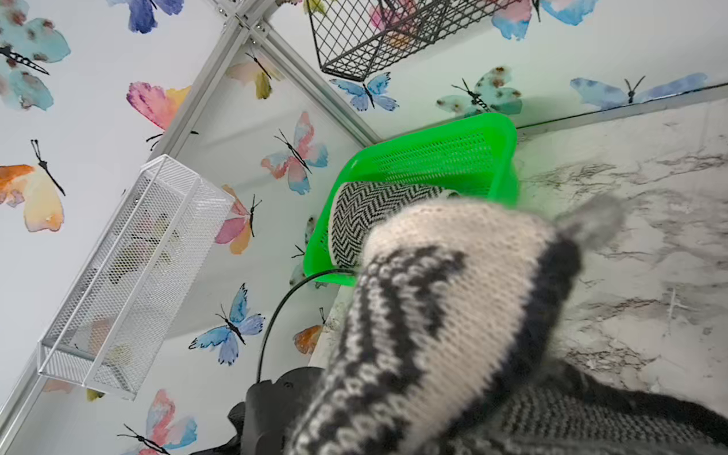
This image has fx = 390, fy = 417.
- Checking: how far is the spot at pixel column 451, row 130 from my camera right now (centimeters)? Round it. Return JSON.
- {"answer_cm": 60}
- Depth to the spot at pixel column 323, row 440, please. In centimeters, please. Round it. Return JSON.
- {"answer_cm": 8}
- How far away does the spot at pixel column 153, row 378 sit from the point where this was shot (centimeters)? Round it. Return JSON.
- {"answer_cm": 62}
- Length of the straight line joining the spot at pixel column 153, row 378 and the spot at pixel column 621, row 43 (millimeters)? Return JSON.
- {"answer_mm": 807}
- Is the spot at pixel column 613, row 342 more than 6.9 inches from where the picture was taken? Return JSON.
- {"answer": true}
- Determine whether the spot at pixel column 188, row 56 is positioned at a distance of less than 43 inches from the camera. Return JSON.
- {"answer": true}
